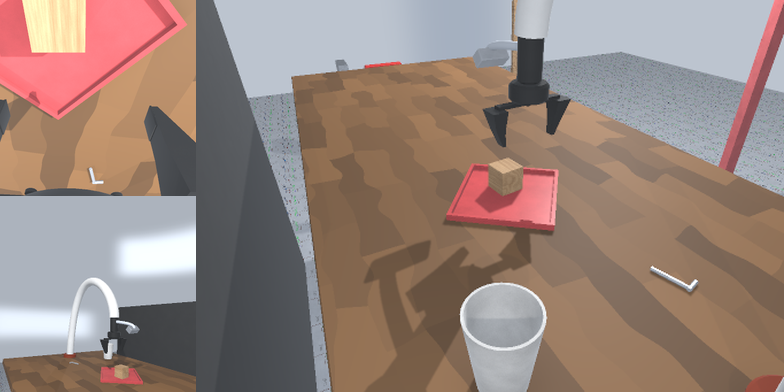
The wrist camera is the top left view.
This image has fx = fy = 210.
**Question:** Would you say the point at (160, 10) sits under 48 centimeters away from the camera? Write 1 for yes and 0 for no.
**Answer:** 1

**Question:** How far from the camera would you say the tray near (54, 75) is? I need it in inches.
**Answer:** 10.1 inches

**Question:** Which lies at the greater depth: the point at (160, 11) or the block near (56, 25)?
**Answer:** The point at (160, 11)

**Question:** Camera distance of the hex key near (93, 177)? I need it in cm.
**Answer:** 42.4 centimeters

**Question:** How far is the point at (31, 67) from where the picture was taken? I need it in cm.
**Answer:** 24.9 centimeters

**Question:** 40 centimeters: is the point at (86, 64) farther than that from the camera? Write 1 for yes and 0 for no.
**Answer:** 0

